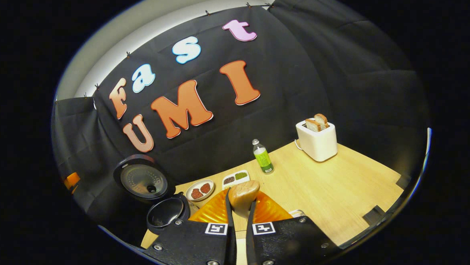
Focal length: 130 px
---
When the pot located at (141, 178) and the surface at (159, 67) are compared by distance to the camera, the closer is the pot located at (141, 178).
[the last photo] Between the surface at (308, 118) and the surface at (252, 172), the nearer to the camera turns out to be the surface at (252, 172).
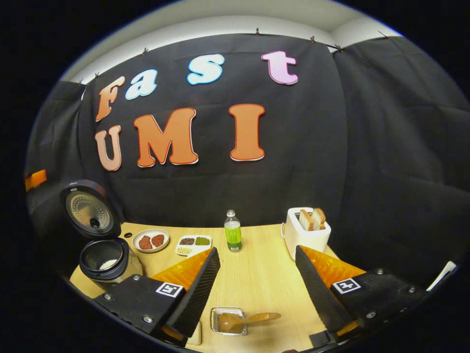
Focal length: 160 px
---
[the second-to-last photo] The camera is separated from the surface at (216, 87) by 731 mm.
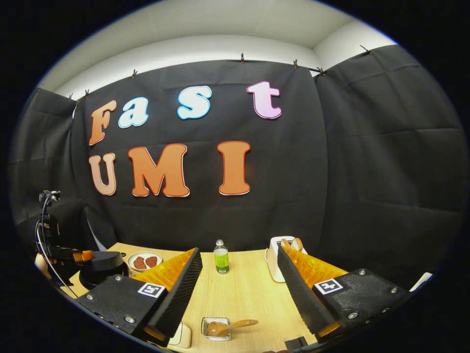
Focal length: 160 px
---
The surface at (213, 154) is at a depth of 801 mm.
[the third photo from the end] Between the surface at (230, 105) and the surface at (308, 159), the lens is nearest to the surface at (308, 159).
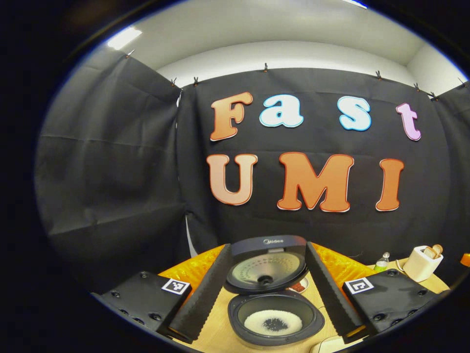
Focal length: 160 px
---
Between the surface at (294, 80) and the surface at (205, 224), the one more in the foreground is the surface at (294, 80).
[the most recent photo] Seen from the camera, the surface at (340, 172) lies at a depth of 625 mm.
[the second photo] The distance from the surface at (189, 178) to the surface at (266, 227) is 485 mm.
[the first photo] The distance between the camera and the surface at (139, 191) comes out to 361 mm.
